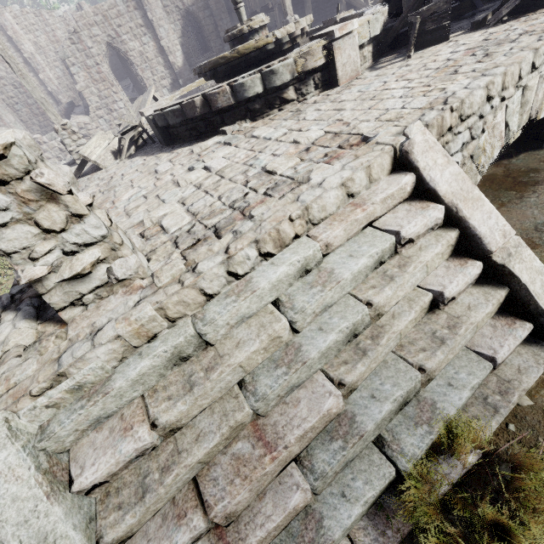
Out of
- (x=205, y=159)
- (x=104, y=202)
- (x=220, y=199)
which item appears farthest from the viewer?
(x=104, y=202)

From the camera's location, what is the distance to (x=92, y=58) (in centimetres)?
1978

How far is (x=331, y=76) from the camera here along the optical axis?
4992 mm

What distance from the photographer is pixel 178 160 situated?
5.03 m

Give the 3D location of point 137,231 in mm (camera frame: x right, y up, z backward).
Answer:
(-1569, 470, -3168)

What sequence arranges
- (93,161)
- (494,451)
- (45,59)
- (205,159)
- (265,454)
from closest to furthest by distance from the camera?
(265,454), (494,451), (205,159), (93,161), (45,59)

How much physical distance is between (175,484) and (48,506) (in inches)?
26.1

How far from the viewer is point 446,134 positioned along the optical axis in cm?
263

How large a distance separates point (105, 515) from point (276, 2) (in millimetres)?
26605

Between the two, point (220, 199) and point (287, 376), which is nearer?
point (287, 376)

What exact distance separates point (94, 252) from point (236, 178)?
1.87 meters

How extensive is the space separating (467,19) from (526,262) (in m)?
6.24

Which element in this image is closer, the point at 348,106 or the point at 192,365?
the point at 192,365

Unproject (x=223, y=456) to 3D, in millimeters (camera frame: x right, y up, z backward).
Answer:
(-333, -1259, -1853)

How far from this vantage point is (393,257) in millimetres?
2326

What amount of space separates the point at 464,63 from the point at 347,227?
11.1ft

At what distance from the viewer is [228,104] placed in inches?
195

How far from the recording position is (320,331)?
2.04 metres

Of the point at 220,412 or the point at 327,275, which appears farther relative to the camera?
the point at 327,275

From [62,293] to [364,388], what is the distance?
2413mm

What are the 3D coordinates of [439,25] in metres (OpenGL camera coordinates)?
(2.86, 4.22, -4.66)

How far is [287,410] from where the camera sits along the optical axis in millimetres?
1934

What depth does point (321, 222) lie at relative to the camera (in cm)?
227
